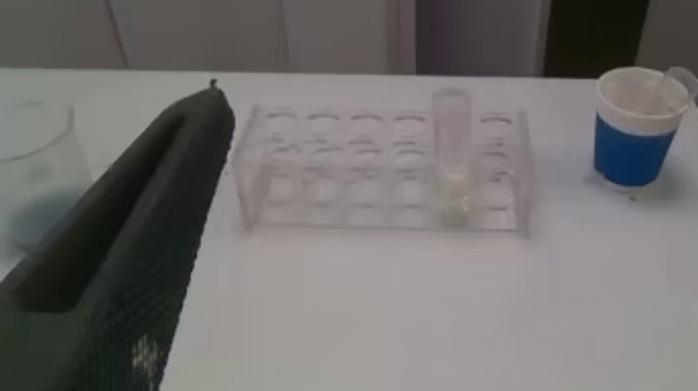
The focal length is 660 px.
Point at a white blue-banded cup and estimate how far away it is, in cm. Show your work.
Location: (646, 98)
Opposite edges: (643, 185), (648, 70)
Apparent size = √((648 − 643)² + (185 − 70)²) = 115 px
Physical size ≈ 10.1 cm
Depth = focal length × physical size ÷ apparent size = 660 × 10.1 ÷ 115 = 58.0 cm
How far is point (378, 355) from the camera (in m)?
0.454
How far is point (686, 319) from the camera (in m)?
0.478
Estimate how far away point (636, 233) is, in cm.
54.4
